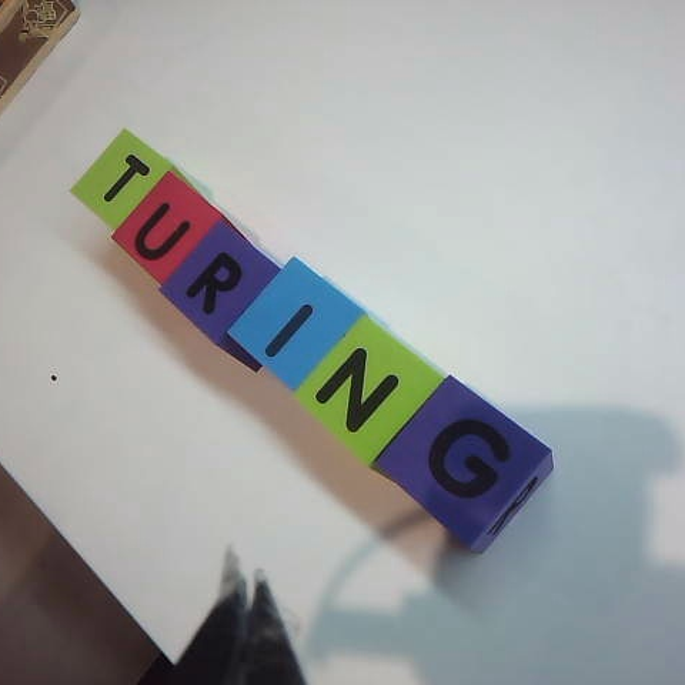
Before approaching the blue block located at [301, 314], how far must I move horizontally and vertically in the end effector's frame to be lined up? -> right: 0.2 centimetres, down: 6.9 centimetres
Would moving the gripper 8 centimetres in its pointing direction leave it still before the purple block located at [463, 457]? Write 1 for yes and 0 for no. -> 1
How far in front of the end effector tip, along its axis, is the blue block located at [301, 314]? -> 20.8 centimetres
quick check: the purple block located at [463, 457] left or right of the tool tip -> right
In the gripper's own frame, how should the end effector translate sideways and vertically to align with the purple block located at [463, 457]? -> right: 6.9 centimetres, down: 9.6 centimetres
